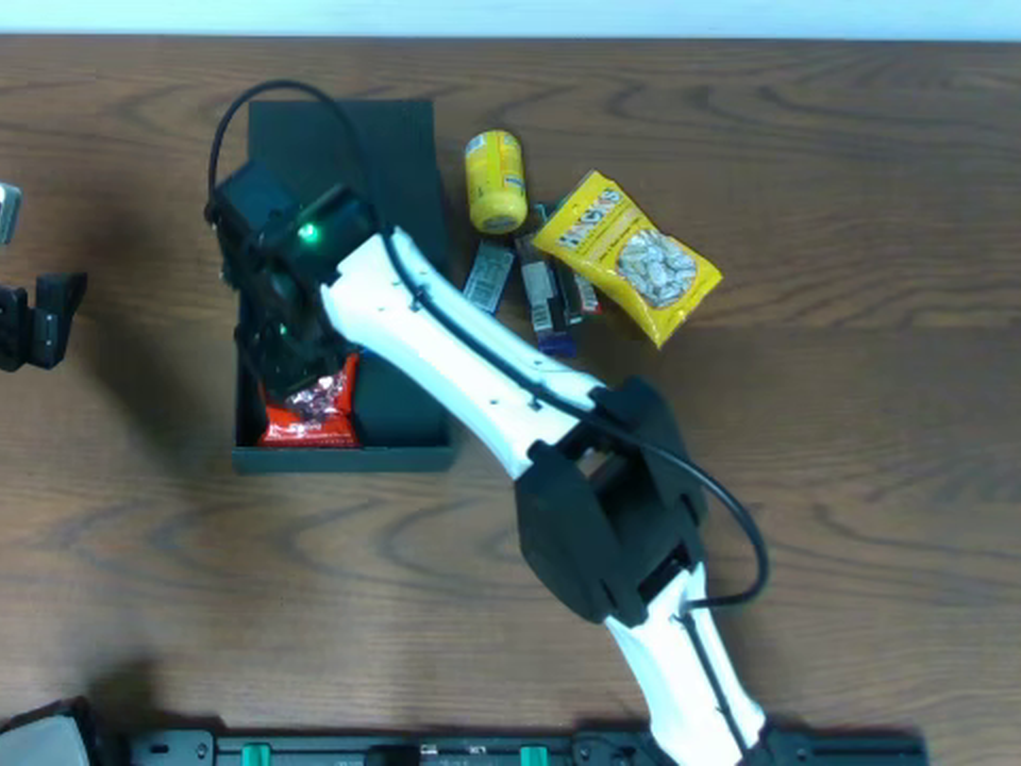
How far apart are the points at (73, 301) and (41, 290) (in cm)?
5.7
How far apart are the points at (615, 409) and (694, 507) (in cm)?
8.6
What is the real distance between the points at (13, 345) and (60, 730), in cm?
26.4
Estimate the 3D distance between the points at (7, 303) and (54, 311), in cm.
3.5
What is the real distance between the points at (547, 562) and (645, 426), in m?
0.097
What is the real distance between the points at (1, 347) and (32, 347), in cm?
2.5
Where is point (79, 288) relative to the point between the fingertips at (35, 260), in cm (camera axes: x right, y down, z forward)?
4.0, 2.3, -1.6
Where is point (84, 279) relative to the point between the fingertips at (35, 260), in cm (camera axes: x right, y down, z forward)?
4.3, 1.7, -1.7
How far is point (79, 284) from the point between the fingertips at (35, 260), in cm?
5.4
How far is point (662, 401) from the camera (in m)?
0.504
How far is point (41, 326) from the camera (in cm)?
68.8
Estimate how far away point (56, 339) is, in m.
0.690
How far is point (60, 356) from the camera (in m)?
0.707
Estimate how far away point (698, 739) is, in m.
0.634
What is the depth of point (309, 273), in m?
0.589
